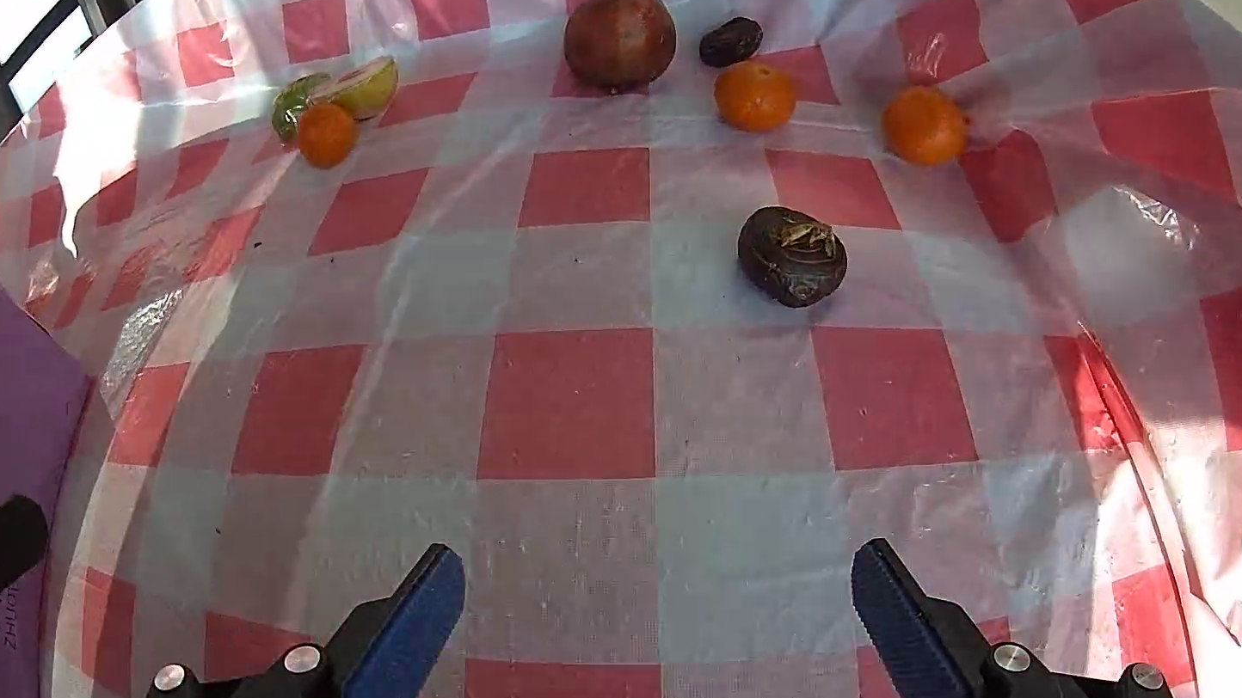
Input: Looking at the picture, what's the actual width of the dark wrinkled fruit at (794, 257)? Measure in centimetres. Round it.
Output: Roughly 4 centimetres
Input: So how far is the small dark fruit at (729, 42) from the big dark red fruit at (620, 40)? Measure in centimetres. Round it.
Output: Roughly 8 centimetres
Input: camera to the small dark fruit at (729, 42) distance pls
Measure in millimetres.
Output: Roughly 264 millimetres
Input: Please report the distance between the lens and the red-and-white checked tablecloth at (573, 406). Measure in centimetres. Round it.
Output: Roughly 17 centimetres
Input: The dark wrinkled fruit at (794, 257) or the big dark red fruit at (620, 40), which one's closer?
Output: The dark wrinkled fruit
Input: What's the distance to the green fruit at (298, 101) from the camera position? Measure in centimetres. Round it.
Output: Roughly 25 centimetres
